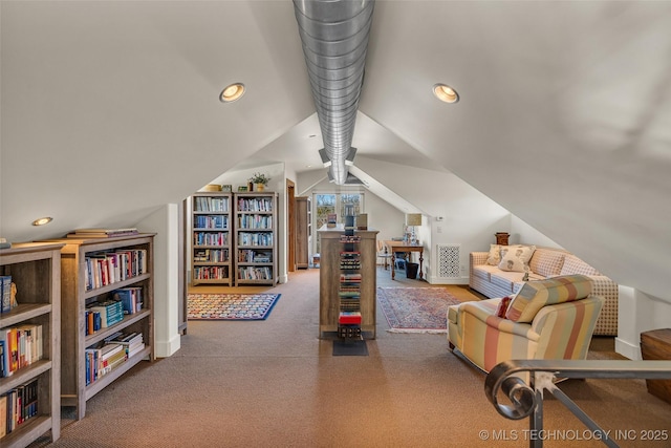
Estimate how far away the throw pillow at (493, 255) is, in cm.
588.7
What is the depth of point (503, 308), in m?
2.85
